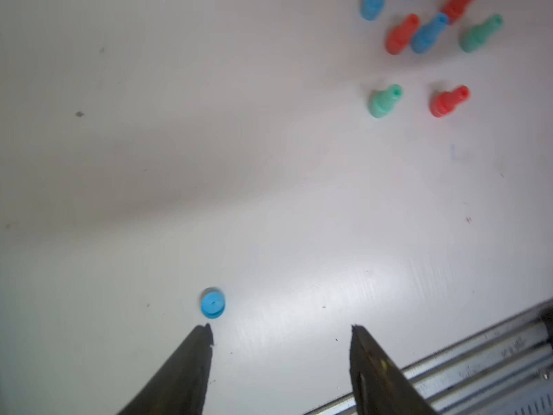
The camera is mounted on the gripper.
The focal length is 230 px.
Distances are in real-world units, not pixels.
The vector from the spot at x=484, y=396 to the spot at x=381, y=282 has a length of 20.1cm.
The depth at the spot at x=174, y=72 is 26.0cm.
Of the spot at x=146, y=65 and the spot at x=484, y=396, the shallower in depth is the spot at x=146, y=65.
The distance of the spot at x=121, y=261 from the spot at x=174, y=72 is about 20.0cm.
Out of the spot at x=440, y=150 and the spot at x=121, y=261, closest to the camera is the spot at x=121, y=261.
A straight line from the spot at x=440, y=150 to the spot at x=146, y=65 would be 37.1cm long.
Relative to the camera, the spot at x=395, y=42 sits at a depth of 28.5cm.
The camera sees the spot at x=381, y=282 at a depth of 28.5cm.
